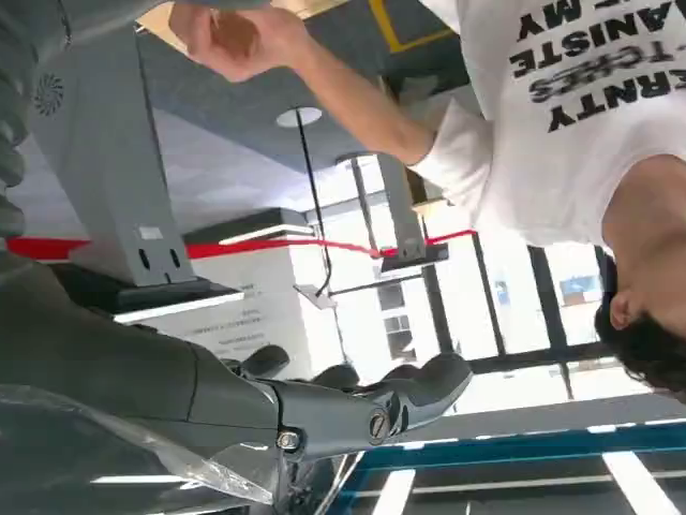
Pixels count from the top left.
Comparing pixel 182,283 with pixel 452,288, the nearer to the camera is pixel 182,283.
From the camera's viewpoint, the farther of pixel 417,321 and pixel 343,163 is pixel 417,321.
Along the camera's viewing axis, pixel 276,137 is 3.02 metres out.
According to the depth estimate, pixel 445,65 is 2.60 metres from the camera.
